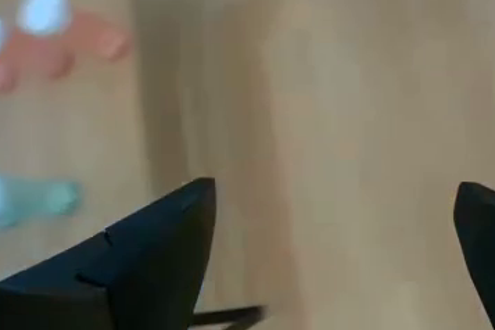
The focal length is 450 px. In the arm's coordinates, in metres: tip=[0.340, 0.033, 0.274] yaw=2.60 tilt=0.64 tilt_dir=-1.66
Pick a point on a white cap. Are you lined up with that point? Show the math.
White cap: pixel (45, 10)
Going straight down, the gripper lands at: (415, 219)
Offset right in the picture ≈ -0.177 m
Offset up in the picture ≈ 0.110 m
Picture right, in the arm's axes = (cos(yaw), sin(yaw)) = (cos(2.60), sin(2.60)) = (-0.857, 0.516)
Picture up, in the arm's axes = (-sin(yaw), cos(yaw)) = (-0.516, -0.857)
Move = offset right × picture right + offset up × picture up = -0.177 × (-0.857, 0.516) + 0.110 × (-0.516, -0.857) = (0.095, -0.186) m
Goal = tip + move = (0.340, 0.033) + (0.095, -0.186) = (0.435, -0.153) m
Distance to move = √(0.095² + (-0.186)²) = 0.209 m
Lined up (within 0.02 m)? 0.209 ≥ 0.02, so no
